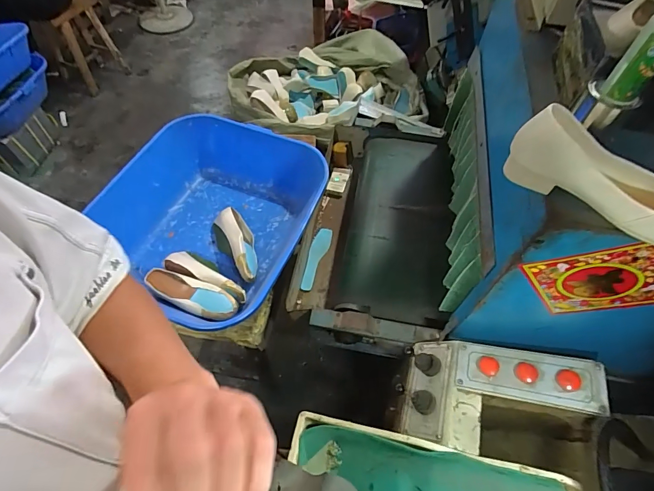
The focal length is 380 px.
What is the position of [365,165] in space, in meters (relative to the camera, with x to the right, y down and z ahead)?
(0.114, -0.240, 1.125)

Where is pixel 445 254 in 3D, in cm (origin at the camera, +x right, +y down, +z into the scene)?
(27.9, 2.1, 88.2)

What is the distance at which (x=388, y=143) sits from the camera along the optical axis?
46.60 inches

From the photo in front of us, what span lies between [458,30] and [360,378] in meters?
1.347

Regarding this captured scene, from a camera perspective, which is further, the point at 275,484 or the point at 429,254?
the point at 429,254

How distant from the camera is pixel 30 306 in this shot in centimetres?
23.7

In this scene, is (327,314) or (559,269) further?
(327,314)

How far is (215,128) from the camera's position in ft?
3.652

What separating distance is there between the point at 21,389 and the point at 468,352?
2.203 feet

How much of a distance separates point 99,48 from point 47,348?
103.86 inches

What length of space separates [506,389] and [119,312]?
61.5 cm

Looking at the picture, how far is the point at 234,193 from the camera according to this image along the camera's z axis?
118.2 cm

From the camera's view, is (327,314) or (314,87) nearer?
(327,314)

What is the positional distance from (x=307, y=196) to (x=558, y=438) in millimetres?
831

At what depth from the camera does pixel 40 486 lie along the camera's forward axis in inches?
8.63

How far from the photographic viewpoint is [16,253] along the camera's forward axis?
0.849 ft

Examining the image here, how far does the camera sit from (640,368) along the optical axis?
0.708m

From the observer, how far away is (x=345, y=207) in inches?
45.30

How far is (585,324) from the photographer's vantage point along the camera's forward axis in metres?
0.618

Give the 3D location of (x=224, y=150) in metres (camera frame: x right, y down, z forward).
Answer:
(-0.315, -0.292, 1.151)

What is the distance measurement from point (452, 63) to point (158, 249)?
134.1 centimetres

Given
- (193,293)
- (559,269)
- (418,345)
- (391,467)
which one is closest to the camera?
(559,269)

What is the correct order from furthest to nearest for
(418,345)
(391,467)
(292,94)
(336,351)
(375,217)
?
(292,94) > (336,351) > (375,217) > (418,345) > (391,467)
